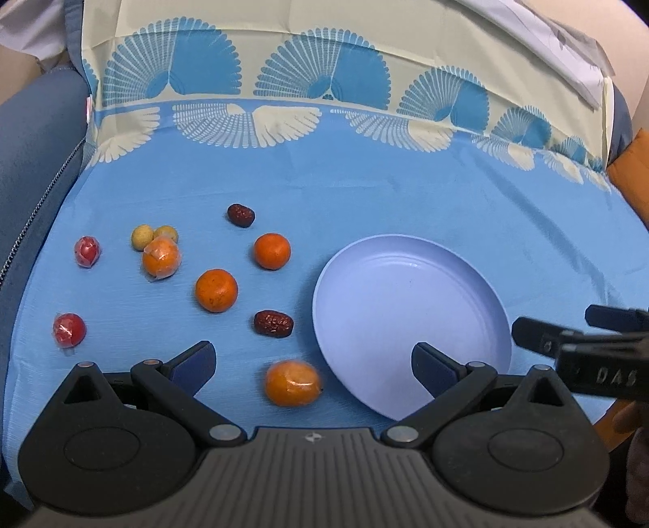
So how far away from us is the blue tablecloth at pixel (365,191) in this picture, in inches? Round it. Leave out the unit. 17
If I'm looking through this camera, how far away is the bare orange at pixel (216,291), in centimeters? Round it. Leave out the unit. 28
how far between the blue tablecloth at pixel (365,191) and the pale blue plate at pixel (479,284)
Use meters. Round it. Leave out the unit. 0.21
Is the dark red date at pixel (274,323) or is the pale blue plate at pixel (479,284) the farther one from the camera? pale blue plate
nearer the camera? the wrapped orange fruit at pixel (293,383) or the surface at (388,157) wrapped orange fruit at pixel (293,383)
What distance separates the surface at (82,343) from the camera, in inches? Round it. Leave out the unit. 9
